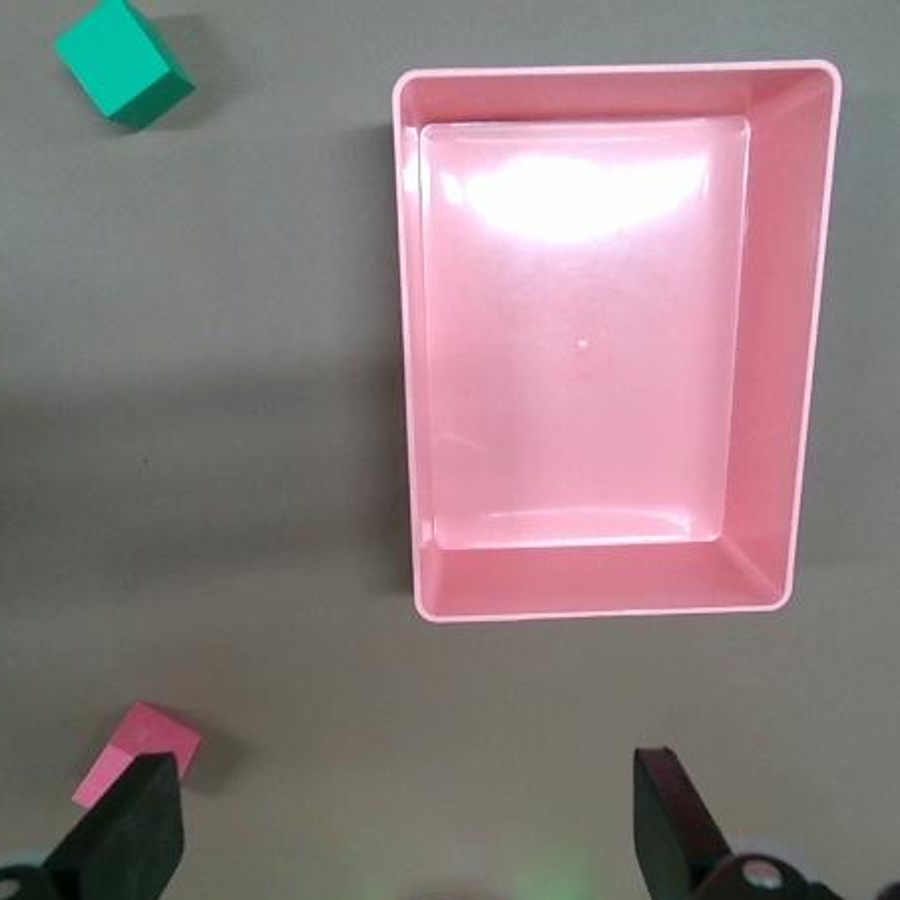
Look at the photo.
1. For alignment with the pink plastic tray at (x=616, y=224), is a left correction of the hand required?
no
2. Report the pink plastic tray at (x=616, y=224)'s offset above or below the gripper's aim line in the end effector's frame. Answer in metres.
The gripper's vertical error to the pink plastic tray at (x=616, y=224), expressed in its own frame, is 0.191 m up.
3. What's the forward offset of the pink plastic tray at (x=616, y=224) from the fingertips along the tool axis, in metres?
The pink plastic tray at (x=616, y=224) is 0.380 m ahead.
